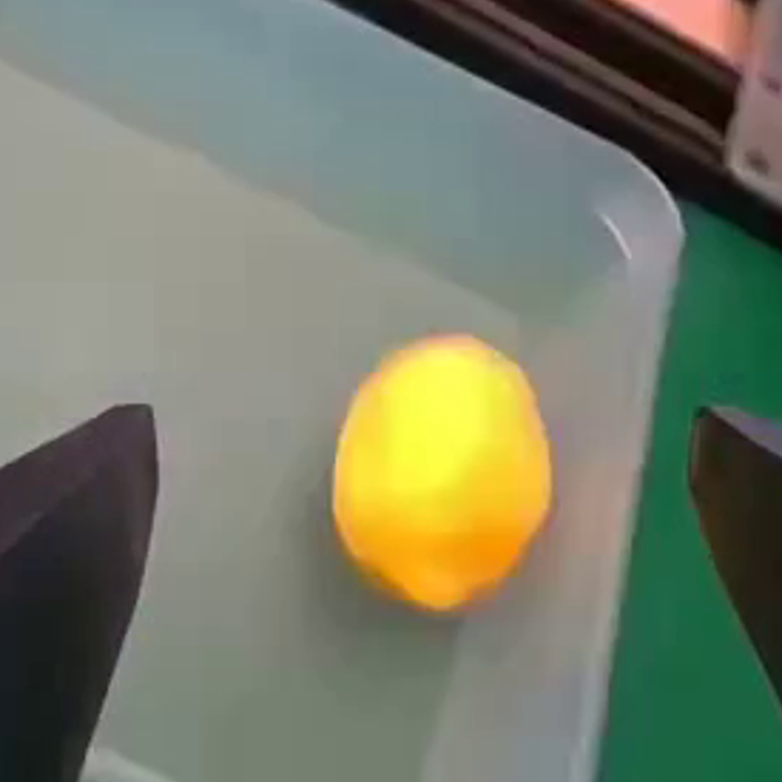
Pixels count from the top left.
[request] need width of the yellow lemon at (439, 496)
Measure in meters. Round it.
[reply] About 0.05 meters.
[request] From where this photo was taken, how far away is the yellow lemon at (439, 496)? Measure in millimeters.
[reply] About 199 millimeters.
